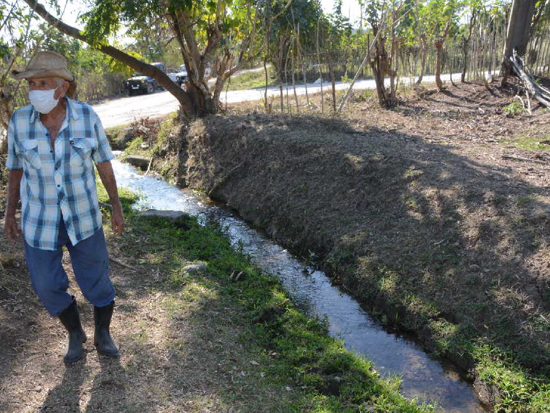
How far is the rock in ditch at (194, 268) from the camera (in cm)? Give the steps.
Opposite edges: (182, 270), (206, 266)
Actual size: about 25.8 cm
Apparent size = sqrt((206 - 182)^2 + (270 - 266)^2) = 24 px
Focal length: about 480 px
Depth = focal length * actual size / apparent size = 480 * 25.8 / 24 = 516.0 cm
